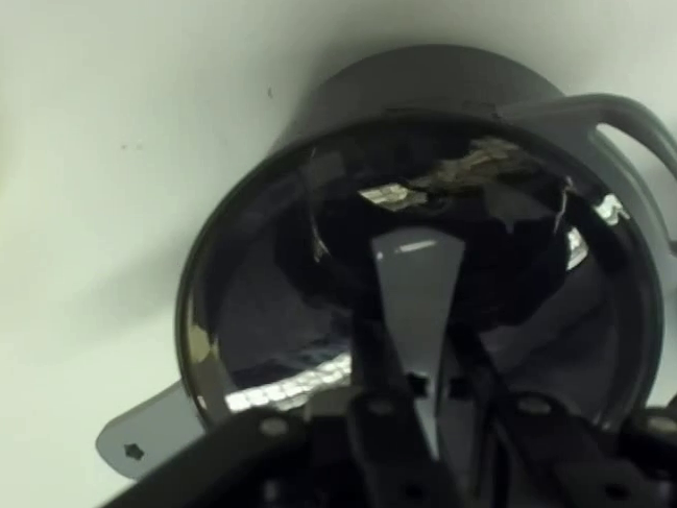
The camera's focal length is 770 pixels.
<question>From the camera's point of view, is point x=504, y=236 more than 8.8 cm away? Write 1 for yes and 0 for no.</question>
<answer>1</answer>
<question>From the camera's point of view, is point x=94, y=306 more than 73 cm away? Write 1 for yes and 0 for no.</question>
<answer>0</answer>
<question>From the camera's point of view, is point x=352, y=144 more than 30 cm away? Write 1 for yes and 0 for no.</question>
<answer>0</answer>
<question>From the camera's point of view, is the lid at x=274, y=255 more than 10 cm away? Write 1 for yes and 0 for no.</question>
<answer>1</answer>
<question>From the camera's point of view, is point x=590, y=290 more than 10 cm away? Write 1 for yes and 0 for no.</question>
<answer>1</answer>
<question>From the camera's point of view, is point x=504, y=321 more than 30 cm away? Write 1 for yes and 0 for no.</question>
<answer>0</answer>
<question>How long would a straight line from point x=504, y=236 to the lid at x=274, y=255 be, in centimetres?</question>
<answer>5 cm.</answer>
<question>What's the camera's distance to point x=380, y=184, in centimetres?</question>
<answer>18 cm.</answer>
